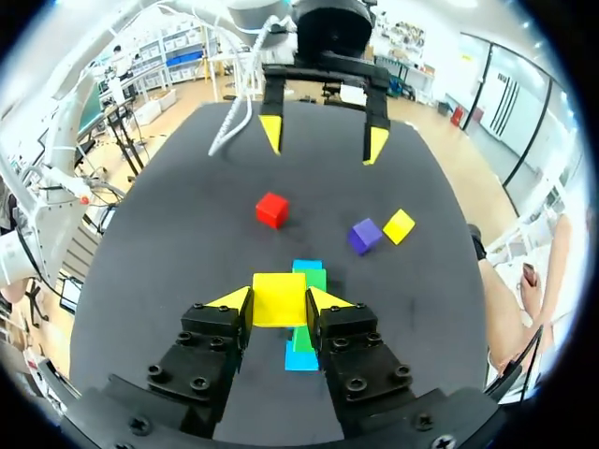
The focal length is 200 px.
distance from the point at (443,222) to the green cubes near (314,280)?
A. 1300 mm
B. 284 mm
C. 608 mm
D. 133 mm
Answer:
B
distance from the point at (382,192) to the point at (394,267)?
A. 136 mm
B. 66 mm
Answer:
A
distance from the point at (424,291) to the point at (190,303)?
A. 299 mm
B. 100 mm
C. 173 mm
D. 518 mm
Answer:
A
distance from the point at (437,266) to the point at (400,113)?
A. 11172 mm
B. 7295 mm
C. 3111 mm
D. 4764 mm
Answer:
C
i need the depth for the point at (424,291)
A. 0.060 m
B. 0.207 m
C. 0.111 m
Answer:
B
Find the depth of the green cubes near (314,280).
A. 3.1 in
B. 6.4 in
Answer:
B
